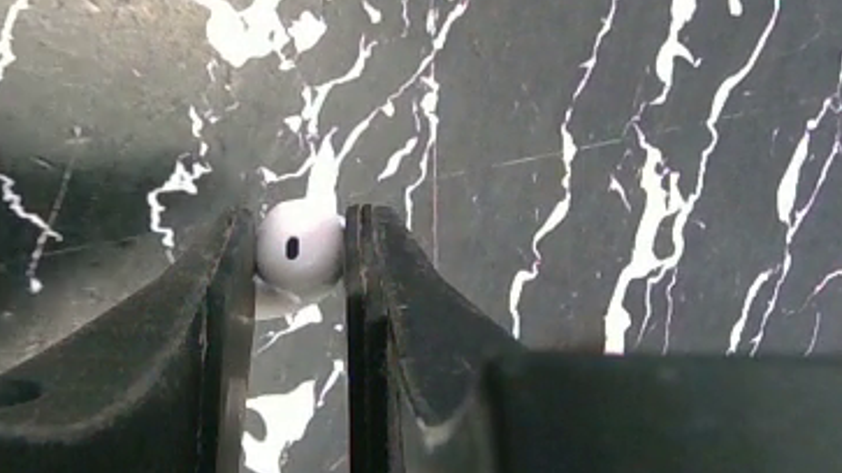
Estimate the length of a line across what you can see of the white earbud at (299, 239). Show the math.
Actual size: about 1.6 cm
Endpoints: (299, 200), (299, 300)
Size in pixels = 300 - 200 = 100 px
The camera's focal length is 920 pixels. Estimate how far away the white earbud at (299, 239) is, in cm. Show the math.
Distance from the camera = focal length * actual size / size in pixels = 920 * 1.6 / 100 = 14.7 cm
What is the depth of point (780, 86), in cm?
26.1
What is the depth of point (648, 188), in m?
0.24
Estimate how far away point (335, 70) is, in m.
0.19
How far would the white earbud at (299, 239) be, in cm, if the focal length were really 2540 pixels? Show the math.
Distance from the camera = focal length * actual size / size in pixels = 2540 * 1.6 / 100 = 40.6 cm
